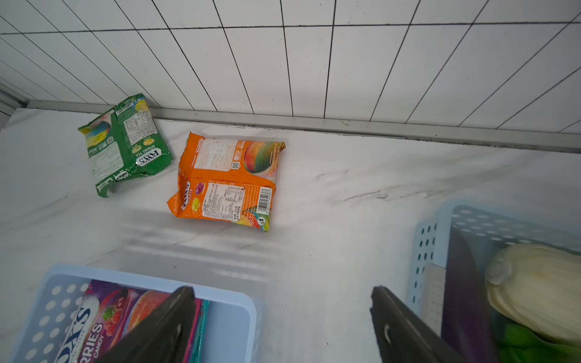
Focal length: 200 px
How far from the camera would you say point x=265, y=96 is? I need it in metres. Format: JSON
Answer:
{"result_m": 0.346}
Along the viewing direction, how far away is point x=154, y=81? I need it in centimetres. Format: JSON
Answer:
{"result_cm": 36.1}
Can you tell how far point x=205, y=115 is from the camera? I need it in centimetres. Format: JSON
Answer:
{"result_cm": 40.1}
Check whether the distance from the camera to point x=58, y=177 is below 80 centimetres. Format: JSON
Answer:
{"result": true}
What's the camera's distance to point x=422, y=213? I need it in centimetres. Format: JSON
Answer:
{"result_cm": 27.1}
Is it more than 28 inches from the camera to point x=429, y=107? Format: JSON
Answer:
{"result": false}
